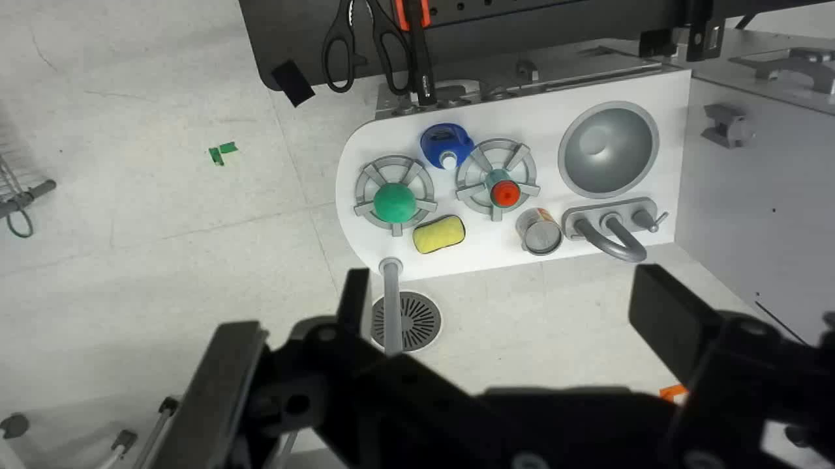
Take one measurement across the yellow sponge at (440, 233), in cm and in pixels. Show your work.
Actual size: about 9.1 cm
Endpoints: (413, 242), (463, 226)
Size in pixels = sqrt((463 - 413)^2 + (242 - 226)^2) = 52 px
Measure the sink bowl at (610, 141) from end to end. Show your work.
Actual size: about 16.5 cm
Endpoints: (559, 150), (657, 150)
Size in pixels = 657 - 559 = 98 px
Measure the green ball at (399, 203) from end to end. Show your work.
Actual size: about 6.8 cm
Endpoints: (374, 203), (415, 203)
Size in pixels = 415 - 374 = 41 px
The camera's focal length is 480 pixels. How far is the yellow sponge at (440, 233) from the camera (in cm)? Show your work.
Distance from the camera = focal length * actual size / size in pixels = 480 * 9.1 / 52 = 84.0 cm
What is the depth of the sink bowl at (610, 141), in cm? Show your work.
Distance from the camera = focal length * actual size / size in pixels = 480 * 16.5 / 98 = 80.8 cm
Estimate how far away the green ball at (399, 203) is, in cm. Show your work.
Distance from the camera = focal length * actual size / size in pixels = 480 * 6.8 / 41 = 79.6 cm
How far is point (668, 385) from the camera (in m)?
1.82
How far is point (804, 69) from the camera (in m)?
0.64
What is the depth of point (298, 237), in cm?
145.0
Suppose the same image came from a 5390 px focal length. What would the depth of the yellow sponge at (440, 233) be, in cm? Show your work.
Distance from the camera = focal length * actual size / size in pixels = 5390 * 9.1 / 52 = 943.2 cm
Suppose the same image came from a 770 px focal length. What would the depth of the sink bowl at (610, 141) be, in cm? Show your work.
Distance from the camera = focal length * actual size / size in pixels = 770 * 16.5 / 98 = 129.6 cm
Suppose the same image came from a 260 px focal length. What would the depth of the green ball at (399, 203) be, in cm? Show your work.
Distance from the camera = focal length * actual size / size in pixels = 260 * 6.8 / 41 = 43.1 cm
